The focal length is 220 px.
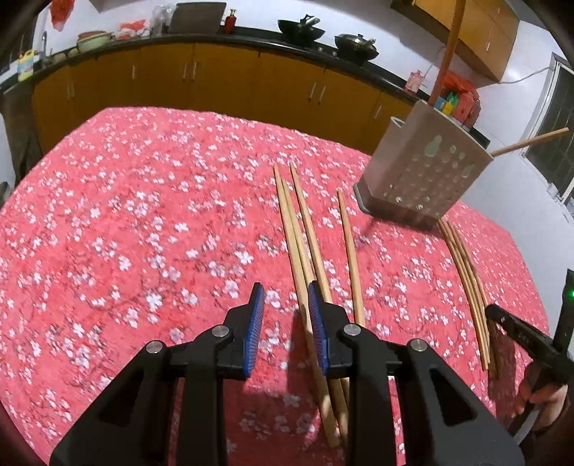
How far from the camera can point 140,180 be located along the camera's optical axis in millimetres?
183

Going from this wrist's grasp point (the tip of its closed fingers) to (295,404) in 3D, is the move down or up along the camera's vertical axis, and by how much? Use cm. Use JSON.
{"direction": "down", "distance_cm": 6.9}

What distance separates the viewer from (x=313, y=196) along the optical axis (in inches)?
9.33

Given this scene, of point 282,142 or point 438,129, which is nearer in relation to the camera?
point 438,129

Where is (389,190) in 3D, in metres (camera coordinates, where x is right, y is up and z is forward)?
(0.114, 0.047, 0.224)

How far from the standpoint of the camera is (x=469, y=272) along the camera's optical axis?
0.774ft

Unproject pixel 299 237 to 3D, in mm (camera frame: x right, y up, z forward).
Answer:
(12, -4, 190)

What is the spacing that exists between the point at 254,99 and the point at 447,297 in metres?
1.323

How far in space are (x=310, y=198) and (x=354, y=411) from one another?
0.209 m

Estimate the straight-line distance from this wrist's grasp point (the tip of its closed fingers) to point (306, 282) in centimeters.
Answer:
3.7

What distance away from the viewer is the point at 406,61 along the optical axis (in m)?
1.259

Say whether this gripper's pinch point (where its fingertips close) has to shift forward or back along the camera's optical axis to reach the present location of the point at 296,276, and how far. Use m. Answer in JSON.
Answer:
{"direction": "forward", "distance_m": 0.034}

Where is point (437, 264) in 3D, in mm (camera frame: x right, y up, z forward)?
(189, -39, 227)

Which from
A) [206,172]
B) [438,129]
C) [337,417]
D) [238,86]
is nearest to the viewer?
[337,417]

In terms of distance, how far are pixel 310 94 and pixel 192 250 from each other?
1.288 metres

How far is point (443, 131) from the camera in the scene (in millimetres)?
156

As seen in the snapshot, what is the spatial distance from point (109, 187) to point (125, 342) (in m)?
0.152

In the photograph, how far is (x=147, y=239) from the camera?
0.147 meters

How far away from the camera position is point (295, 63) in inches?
38.15

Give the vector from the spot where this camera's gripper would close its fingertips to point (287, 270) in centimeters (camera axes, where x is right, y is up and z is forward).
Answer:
(0.1, 0.6, 3.7)

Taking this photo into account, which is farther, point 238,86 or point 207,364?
point 238,86

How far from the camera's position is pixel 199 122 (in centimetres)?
28.6

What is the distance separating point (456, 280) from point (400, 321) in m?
0.136

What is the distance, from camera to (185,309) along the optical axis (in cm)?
12.5

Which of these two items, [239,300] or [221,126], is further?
[221,126]

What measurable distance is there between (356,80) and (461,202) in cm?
103.3

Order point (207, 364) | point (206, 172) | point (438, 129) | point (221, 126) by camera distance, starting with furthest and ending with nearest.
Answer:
point (221, 126)
point (206, 172)
point (438, 129)
point (207, 364)
